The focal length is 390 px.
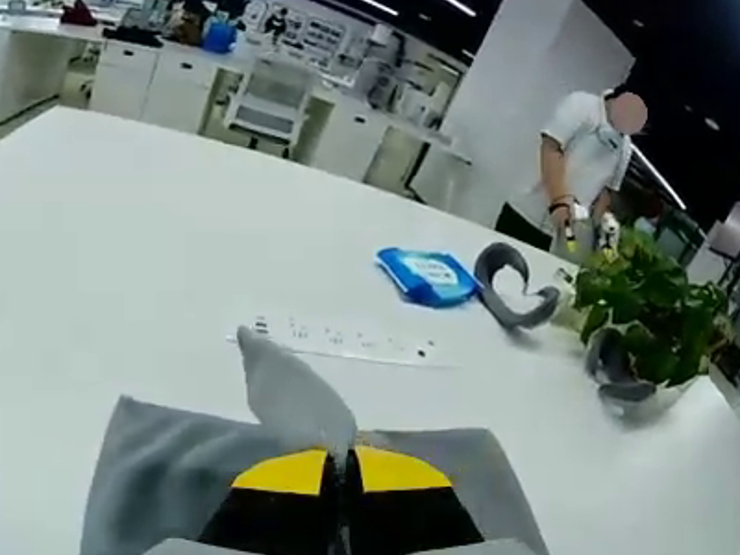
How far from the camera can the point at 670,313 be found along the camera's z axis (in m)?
0.57

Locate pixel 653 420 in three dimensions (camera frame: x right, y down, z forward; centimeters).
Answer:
(59.6, 30.0, 61.9)

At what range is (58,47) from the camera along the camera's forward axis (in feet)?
6.37

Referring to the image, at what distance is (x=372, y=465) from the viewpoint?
0.304 feet

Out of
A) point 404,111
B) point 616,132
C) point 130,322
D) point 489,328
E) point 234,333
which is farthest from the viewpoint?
point 404,111

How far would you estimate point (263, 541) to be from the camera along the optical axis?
0.203 ft

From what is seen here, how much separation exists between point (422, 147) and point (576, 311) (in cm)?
356.4

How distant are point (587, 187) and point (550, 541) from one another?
1484mm

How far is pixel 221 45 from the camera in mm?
2655

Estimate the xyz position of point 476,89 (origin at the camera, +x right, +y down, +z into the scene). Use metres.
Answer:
(1.062, -1.841, 3.452)

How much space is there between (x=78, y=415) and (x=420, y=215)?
86.8cm

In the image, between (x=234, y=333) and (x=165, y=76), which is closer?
(x=234, y=333)

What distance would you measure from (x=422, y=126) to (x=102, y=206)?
3321 mm

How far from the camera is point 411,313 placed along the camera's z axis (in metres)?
0.55

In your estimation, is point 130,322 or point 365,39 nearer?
point 130,322

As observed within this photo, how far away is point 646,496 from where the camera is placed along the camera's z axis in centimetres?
40.3

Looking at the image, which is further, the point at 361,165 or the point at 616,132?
the point at 361,165

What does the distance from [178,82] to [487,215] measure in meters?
2.40

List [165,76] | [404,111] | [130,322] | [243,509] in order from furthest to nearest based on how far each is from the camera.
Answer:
[404,111]
[165,76]
[130,322]
[243,509]

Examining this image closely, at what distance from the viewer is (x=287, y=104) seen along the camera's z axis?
234.2 centimetres

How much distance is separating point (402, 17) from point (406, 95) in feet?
8.76

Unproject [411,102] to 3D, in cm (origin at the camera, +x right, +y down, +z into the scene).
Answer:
(40.2, -164.5, 343.1)

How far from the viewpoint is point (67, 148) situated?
48.9cm
